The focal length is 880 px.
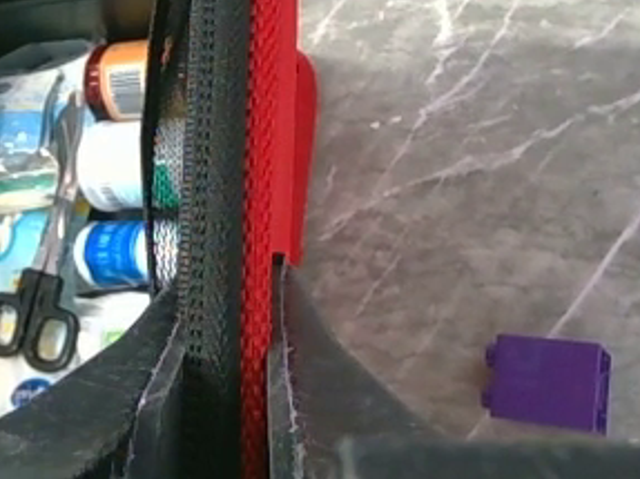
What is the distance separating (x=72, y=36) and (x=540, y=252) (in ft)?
0.87

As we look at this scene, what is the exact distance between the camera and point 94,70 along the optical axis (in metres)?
0.44

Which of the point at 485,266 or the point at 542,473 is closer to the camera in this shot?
the point at 542,473

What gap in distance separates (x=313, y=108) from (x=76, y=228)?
135 mm

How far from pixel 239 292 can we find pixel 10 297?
1.222 feet

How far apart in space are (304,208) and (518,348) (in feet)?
0.43

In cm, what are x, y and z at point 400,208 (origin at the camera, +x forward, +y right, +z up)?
(40.7, 3.6, 1.5)

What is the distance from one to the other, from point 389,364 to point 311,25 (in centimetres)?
18.0

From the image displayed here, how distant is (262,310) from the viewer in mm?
110

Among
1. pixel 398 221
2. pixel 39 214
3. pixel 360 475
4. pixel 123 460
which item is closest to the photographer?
pixel 360 475

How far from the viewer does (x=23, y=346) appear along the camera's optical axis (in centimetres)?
43.8

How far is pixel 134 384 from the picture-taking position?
0.09m

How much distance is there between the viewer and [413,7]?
0.43 metres

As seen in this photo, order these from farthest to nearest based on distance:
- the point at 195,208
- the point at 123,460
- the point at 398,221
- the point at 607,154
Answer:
the point at 398,221, the point at 607,154, the point at 195,208, the point at 123,460

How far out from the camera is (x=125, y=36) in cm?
45.0

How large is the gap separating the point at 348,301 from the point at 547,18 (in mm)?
158

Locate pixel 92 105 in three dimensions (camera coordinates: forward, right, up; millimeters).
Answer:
(443, -118, 69)

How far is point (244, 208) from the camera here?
4.31 inches

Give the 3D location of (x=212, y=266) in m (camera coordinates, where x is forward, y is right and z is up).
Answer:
(0.108, -0.013, -0.003)

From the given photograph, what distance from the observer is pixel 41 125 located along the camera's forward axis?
460 millimetres

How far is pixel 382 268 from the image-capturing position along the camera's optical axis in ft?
1.32

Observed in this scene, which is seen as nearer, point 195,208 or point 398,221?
point 195,208

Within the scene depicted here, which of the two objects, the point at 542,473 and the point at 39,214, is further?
the point at 39,214
